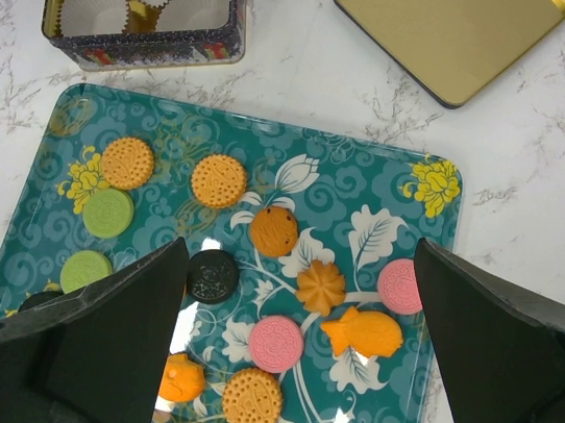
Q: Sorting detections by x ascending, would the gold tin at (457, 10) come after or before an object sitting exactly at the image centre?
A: after
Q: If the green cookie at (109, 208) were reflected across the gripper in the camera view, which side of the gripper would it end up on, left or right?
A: right
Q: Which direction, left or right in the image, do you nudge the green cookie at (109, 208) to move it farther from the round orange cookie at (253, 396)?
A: left
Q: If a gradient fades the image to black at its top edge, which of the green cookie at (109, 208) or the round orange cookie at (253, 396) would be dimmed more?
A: the green cookie
